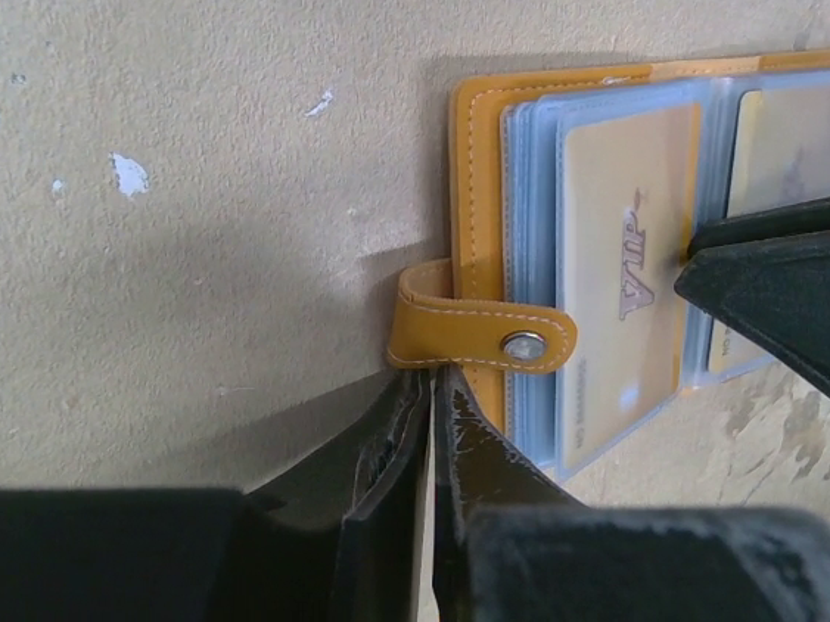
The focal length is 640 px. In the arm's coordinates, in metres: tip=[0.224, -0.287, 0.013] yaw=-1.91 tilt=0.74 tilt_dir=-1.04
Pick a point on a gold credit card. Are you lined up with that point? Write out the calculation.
Gold credit card: at (627, 193)
Spot straight below the gripper: (420, 371)
Error right in the picture ≈ 0.045 m
Error up in the picture ≈ 0.043 m
Picture right, in the arm's axes = (cos(yaw), sin(yaw)) = (cos(-1.91), sin(-1.91)) = (-0.333, -0.943)
Picture up, in the arm's axes = (-sin(yaw), cos(yaw)) = (0.943, -0.333)
Move = error right × picture right + error up × picture up = 0.045 × (-0.333, -0.943) + 0.043 × (0.943, -0.333) = (0.026, -0.057) m
Goal = tip + move = (0.224, -0.287) + (0.026, -0.057) = (0.250, -0.344) m
Distance to move = √(0.026² + (-0.057)²) = 0.063 m
Lined up (within 0.02 m)? 0.063 ≥ 0.02, so no
